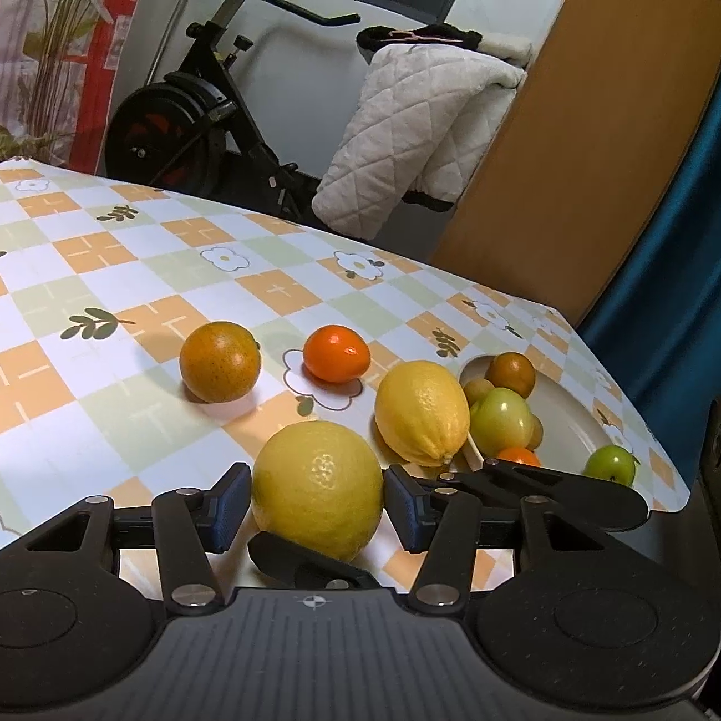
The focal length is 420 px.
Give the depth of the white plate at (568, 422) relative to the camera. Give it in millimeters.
341 mm
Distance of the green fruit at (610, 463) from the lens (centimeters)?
26.3 cm
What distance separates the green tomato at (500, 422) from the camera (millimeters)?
253 mm
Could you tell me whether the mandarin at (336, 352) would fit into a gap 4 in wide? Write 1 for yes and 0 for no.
1
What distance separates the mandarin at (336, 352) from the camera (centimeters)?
25.9 cm
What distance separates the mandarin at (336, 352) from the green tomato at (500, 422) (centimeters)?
11.7 cm
